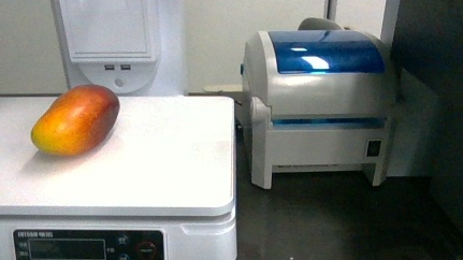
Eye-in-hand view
If you stood beside the camera facing the same way as the lens, which side is the mango on, left or right?
left
To look directly at the mango, should a person sharing the camera's viewpoint turn right or left?
left
